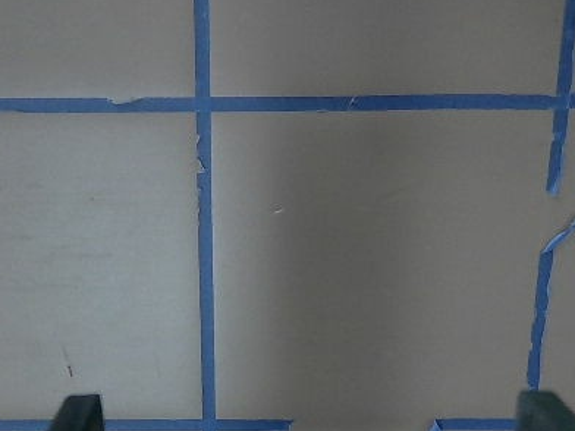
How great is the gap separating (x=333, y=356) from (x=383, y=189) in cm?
12.7

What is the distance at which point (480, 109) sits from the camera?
1.521 ft

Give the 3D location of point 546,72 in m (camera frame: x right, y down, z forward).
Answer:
(0.169, -0.093, 0.460)

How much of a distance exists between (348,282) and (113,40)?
227mm

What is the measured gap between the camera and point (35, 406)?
0.494m

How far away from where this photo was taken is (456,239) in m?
0.481

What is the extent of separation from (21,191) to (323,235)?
0.209m

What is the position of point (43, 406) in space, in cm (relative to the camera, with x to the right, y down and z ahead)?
(-18.1, 14.2, 49.4)

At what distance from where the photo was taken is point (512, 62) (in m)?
0.458

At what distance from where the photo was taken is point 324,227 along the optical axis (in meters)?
0.476

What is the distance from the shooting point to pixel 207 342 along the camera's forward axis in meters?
0.489

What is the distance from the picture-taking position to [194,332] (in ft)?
1.599

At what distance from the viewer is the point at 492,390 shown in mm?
505

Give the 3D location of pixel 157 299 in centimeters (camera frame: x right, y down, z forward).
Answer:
(-9.2, 6.0, 48.1)

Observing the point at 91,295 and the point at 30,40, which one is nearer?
the point at 30,40

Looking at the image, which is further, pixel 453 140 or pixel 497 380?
pixel 497 380

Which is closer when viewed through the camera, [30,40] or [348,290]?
[30,40]

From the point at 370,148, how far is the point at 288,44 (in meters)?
0.087

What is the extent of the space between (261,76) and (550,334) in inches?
10.82

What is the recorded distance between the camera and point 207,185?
0.467 metres

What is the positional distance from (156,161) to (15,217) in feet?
0.346
